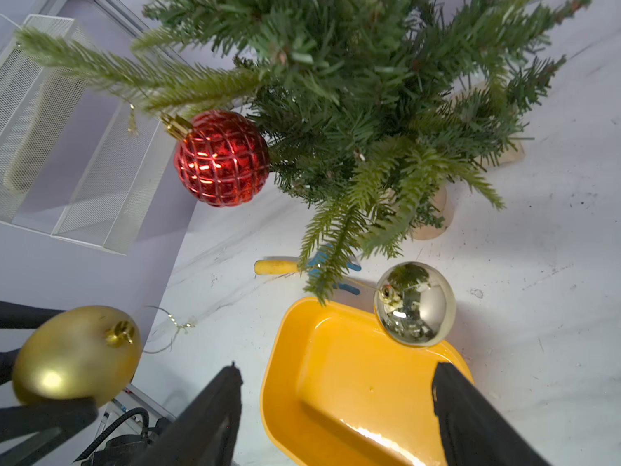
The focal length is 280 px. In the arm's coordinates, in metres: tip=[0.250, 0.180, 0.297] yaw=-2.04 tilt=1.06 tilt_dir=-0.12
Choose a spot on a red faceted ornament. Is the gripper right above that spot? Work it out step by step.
Red faceted ornament: pixel (220, 158)
Where the gripper would land: (467, 383)
Gap right in the image ≈ -0.066 m
Gap up in the image ≈ 0.106 m
Image right, in the arm's axes = (cos(yaw), sin(yaw)) = (cos(-2.04), sin(-2.04)) = (-0.452, -0.892)
Image up, in the arm's axes = (-sin(yaw), cos(yaw)) = (0.892, -0.452)
Move = gap right · image right + gap up · image up = -0.066 · (-0.452, -0.892) + 0.106 · (0.892, -0.452) = (0.124, 0.011) m
New position = tip + move = (0.250, 0.180) + (0.124, 0.011) = (0.374, 0.191) m
Length of the move = √(0.124² + 0.011²) = 0.124 m
Lined up (within 0.02 m)? 0.124 ≥ 0.02, so no
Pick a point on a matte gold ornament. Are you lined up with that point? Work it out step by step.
Matte gold ornament: pixel (76, 357)
Where the gripper would land: (467, 383)
Gap right in the image ≈ -0.160 m
Gap up in the image ≈ 0.010 m
Image right, in the arm's axes = (cos(yaw), sin(yaw)) = (cos(-2.04), sin(-2.04)) = (-0.452, -0.892)
Image up, in the arm's axes = (-sin(yaw), cos(yaw)) = (0.892, -0.452)
Move = gap right · image right + gap up · image up = -0.160 · (-0.452, -0.892) + 0.010 · (0.892, -0.452) = (0.081, 0.138) m
New position = tip + move = (0.250, 0.180) + (0.081, 0.138) = (0.331, 0.318) m
Length of the move = √(0.081² + 0.138²) = 0.160 m
Lined up (within 0.02 m)? 0.160 ≥ 0.02, so no
